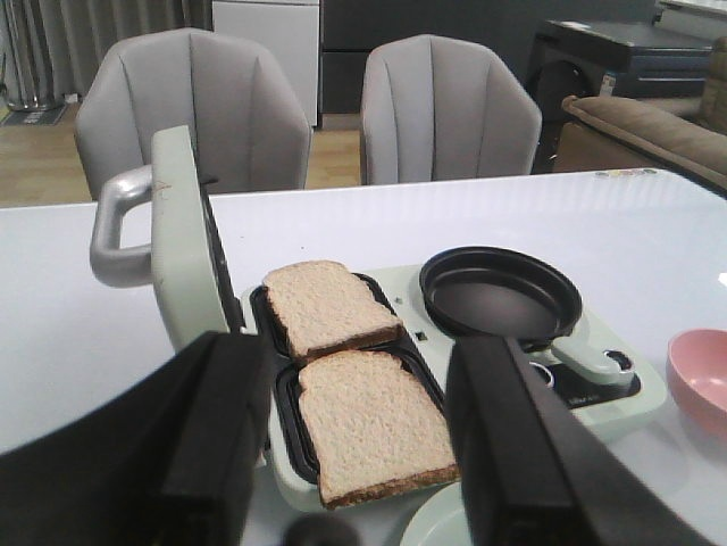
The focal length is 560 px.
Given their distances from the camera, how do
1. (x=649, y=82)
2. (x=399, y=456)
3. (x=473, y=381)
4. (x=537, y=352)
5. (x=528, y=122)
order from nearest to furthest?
(x=473, y=381), (x=399, y=456), (x=537, y=352), (x=528, y=122), (x=649, y=82)

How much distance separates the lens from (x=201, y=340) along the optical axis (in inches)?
4.29

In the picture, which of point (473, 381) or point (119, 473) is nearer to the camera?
point (119, 473)

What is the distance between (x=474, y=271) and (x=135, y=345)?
1.233ft

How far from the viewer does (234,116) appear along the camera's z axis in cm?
128.7

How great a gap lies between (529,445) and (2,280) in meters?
0.744

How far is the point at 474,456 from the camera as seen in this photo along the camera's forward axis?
0.092 m

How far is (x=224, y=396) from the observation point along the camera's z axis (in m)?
0.095

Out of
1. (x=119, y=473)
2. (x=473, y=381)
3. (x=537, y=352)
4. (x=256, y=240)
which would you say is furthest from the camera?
(x=256, y=240)

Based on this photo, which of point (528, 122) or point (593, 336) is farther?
point (528, 122)

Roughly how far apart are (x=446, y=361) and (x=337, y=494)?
17.6 centimetres

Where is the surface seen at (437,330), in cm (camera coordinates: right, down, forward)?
(7.1, 8.0, 53.9)

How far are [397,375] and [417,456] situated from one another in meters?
0.085

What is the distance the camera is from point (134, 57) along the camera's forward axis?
1210 millimetres

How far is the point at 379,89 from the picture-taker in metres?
1.330

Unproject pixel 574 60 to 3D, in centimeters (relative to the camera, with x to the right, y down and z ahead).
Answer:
(81.4, -72.4, 217.9)

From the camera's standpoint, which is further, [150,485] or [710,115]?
[710,115]

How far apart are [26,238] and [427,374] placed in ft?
1.929

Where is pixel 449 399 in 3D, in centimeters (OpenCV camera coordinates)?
(1.7, 3.1, 11.4)

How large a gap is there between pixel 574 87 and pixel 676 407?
6.103 ft

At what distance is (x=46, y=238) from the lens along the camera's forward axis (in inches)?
29.80

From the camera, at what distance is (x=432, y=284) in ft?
1.976

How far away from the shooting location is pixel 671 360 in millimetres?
522
